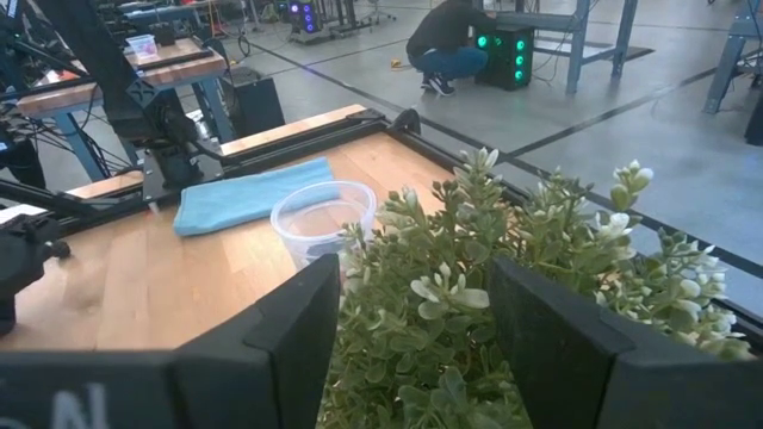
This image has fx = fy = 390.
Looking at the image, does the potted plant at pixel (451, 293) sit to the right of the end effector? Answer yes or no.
Yes.
